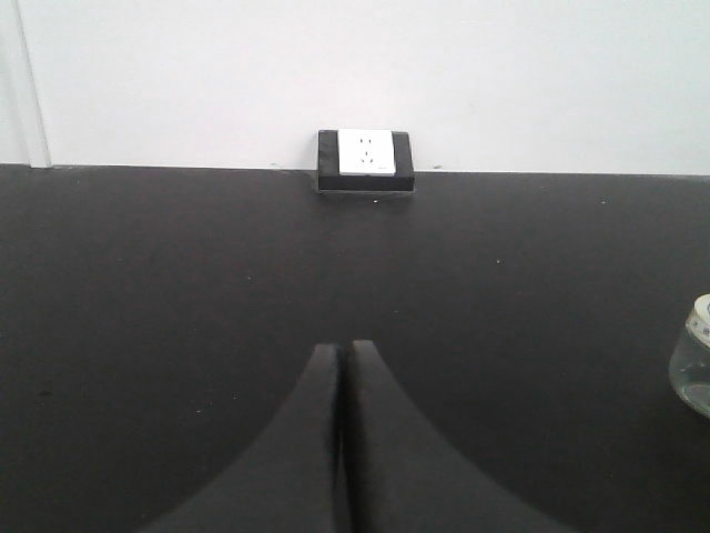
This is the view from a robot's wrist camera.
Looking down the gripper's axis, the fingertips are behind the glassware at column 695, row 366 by 255 millimeters.
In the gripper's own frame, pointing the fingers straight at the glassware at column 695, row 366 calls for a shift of 277 millimeters right and 175 millimeters down.
